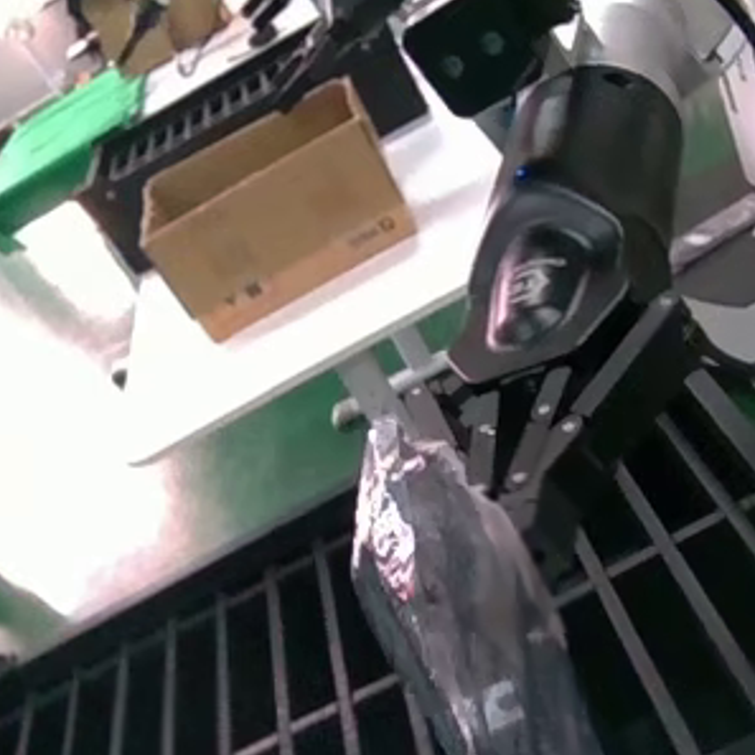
Find the true width of the packaging at (291, 202). (in m)
=> 0.30
Can you tell how far the packaging at (291, 202) is from the camera? (in m)
=> 1.21
